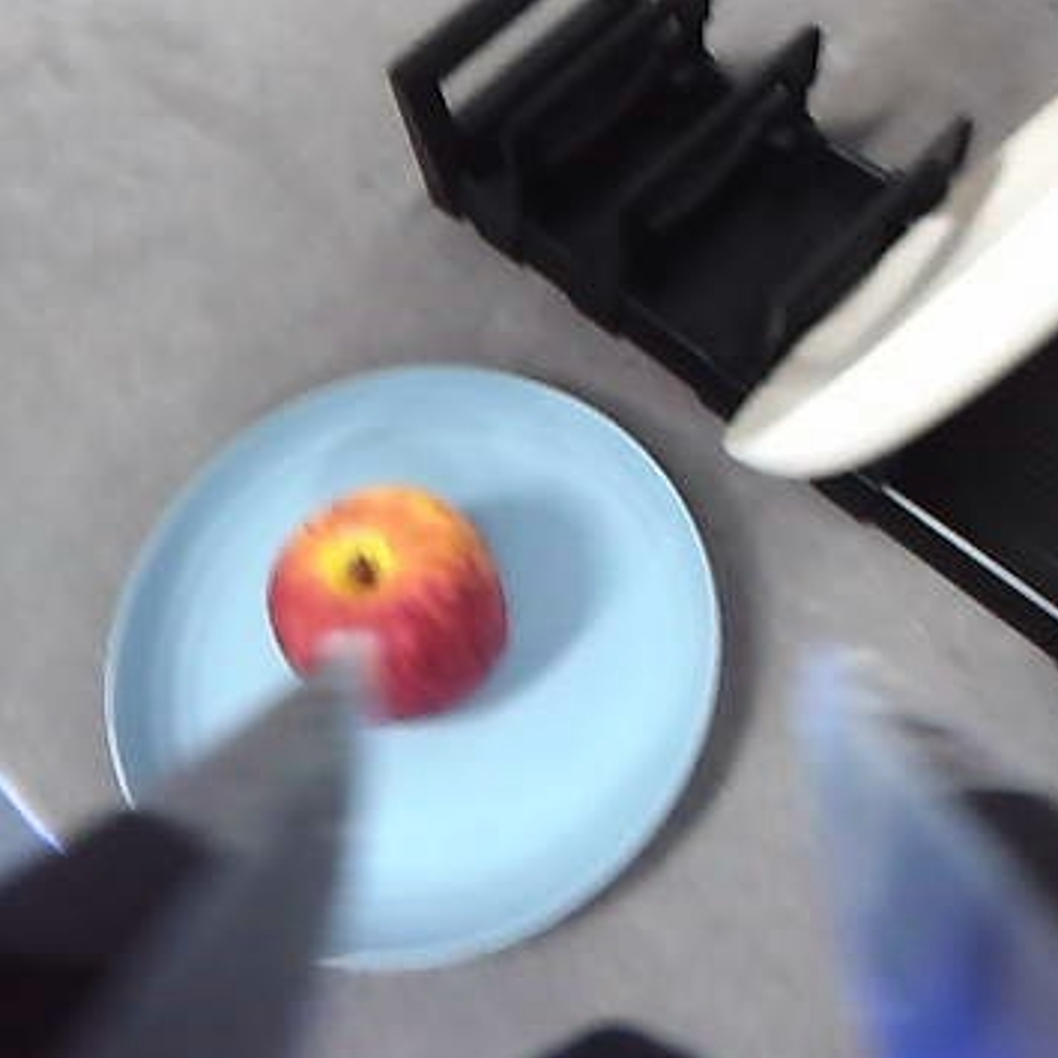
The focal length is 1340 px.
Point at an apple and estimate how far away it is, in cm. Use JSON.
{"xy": [396, 569], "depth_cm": 39.9}
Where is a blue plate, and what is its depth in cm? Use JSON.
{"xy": [500, 814], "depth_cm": 42.8}
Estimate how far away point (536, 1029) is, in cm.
40.4
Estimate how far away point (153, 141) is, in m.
0.577
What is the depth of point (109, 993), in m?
0.073
